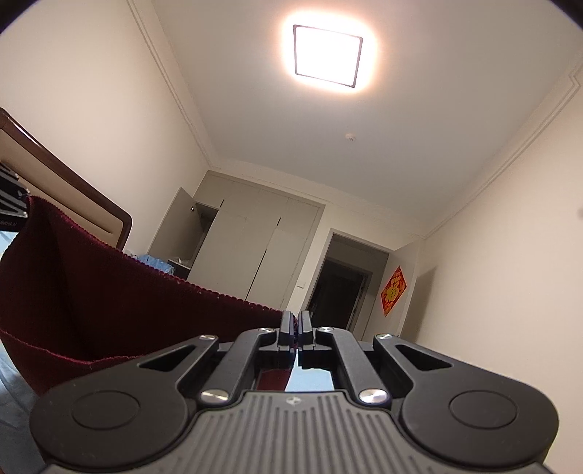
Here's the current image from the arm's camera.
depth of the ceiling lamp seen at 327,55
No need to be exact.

approximately 1.5m

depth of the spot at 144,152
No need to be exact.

approximately 2.3m

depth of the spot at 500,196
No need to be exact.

approximately 1.6m

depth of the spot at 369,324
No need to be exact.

approximately 2.9m

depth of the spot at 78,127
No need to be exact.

approximately 1.4m

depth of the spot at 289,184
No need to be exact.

approximately 3.4m

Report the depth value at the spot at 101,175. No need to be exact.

approximately 1.9m

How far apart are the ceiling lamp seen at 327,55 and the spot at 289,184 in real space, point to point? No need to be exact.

approximately 2.0m

